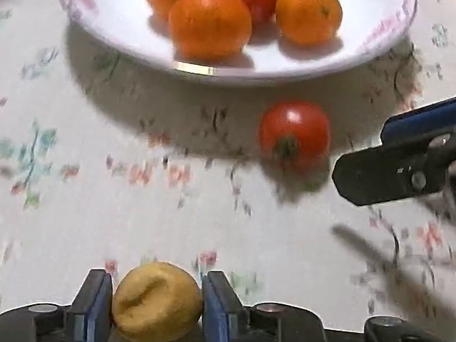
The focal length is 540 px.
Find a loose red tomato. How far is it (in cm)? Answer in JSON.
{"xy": [293, 136], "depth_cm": 19.7}
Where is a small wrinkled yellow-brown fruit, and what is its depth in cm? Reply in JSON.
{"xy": [156, 312], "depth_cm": 14.0}
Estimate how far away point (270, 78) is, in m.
0.198
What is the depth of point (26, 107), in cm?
23.5
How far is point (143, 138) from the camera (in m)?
0.223
